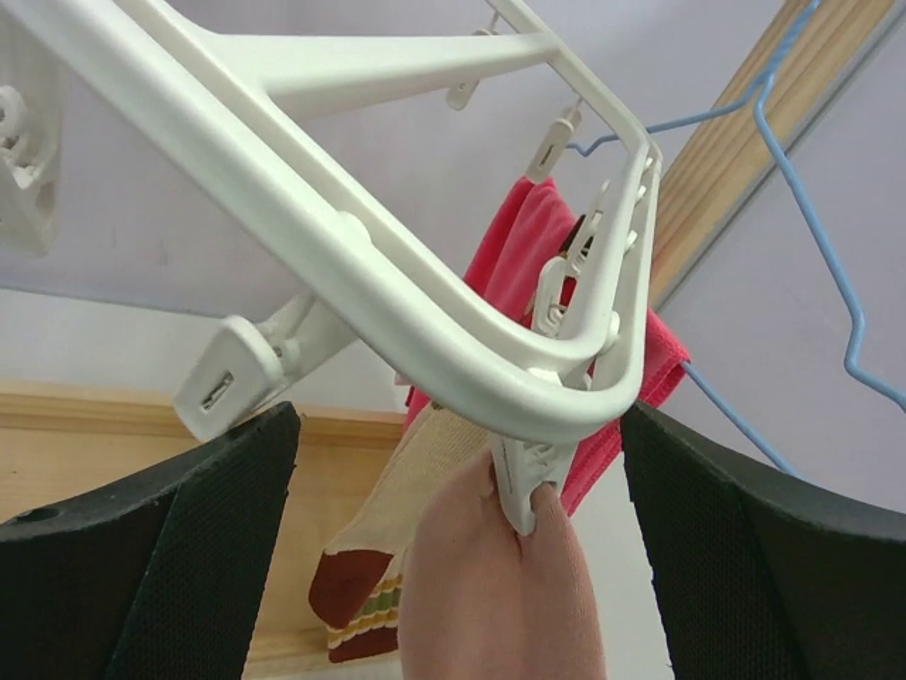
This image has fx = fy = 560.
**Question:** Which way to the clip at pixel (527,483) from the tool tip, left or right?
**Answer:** right

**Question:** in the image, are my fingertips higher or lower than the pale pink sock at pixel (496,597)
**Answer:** higher

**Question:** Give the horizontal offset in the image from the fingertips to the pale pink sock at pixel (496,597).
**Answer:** right 0.5 inches

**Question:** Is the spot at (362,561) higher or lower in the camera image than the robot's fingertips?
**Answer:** lower

